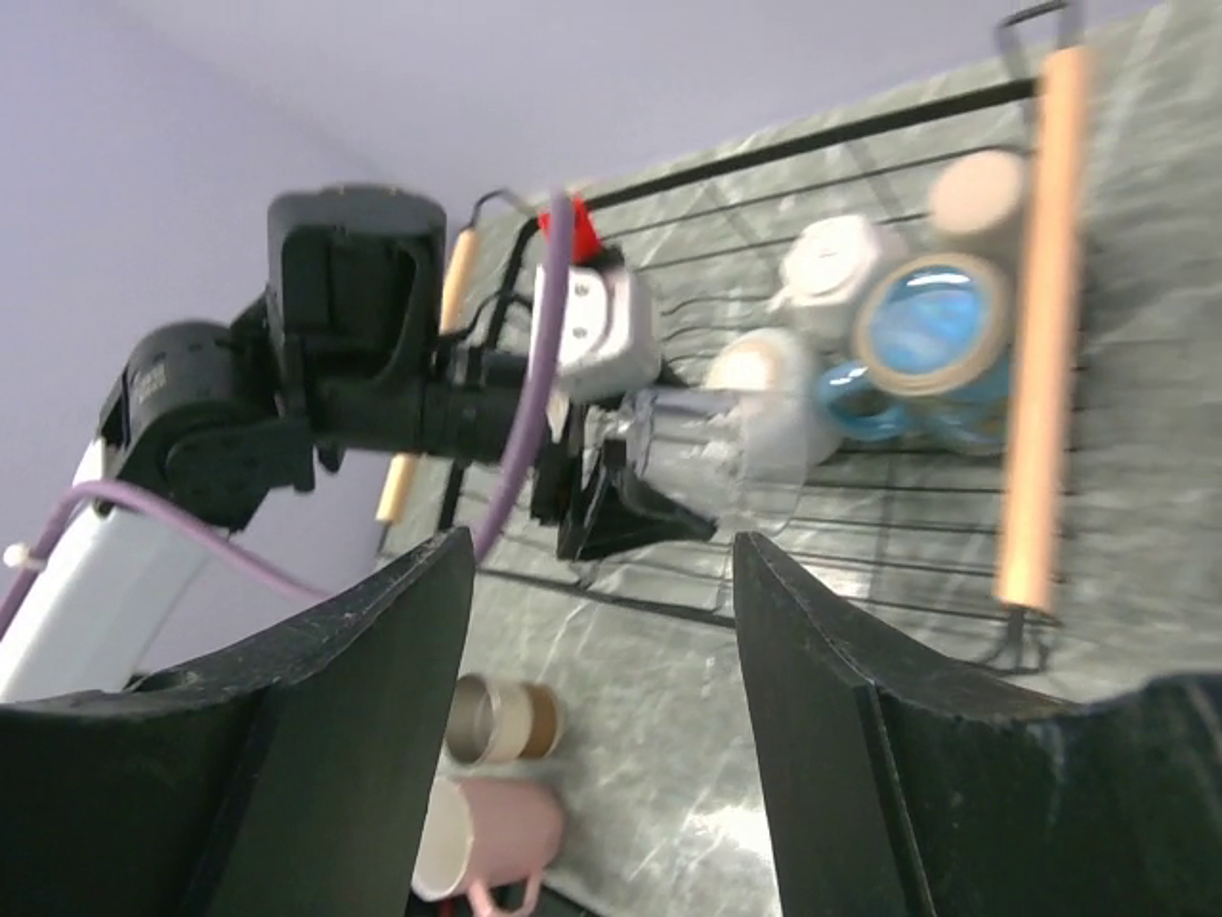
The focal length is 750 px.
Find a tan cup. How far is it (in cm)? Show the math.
Location: (506, 721)
Endpoints: (499, 762), (511, 681)
Size in pixels = √((511 - 499)² + (762 - 681)²) = 82 px
Physical size ≈ 6.4 cm
Distance from the camera = focal length × physical size / size in pixels = 750 × 6.4 / 82 = 58.5 cm
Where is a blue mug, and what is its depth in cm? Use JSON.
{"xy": [930, 329], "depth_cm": 39.7}
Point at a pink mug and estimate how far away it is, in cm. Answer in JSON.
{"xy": [493, 830], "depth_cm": 56.3}
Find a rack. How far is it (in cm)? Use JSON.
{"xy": [898, 524], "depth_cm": 51.9}
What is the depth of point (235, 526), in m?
0.329
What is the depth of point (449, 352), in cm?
34.9
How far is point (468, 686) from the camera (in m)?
0.646
